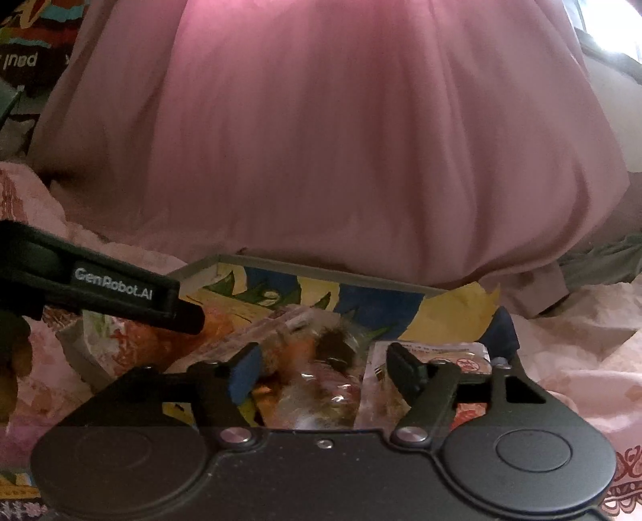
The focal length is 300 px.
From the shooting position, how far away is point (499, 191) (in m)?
0.315

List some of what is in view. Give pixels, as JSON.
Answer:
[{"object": "silver-topped packet", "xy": [450, 357]}, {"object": "printed bag", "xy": [32, 44]}]

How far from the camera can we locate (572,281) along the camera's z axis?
353 millimetres

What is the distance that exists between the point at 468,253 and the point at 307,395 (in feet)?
0.952

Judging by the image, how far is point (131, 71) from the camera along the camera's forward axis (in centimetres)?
50.7

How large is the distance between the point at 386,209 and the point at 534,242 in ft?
0.701

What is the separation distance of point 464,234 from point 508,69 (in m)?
0.246

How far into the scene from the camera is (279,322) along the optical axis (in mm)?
232

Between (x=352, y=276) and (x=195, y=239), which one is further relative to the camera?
(x=195, y=239)

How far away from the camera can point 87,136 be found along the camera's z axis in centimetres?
56.3

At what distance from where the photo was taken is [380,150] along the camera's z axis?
0.403 m

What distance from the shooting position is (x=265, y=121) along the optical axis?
490 mm

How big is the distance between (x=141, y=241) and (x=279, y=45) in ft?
1.518

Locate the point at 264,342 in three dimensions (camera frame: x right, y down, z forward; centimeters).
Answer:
(-4.3, 4.7, 20.7)

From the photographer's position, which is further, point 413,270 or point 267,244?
point 267,244

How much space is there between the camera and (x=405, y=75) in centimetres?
31.8

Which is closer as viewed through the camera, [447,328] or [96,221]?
[447,328]

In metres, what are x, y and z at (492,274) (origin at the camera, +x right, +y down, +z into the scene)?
(0.225, -0.003, 0.359)
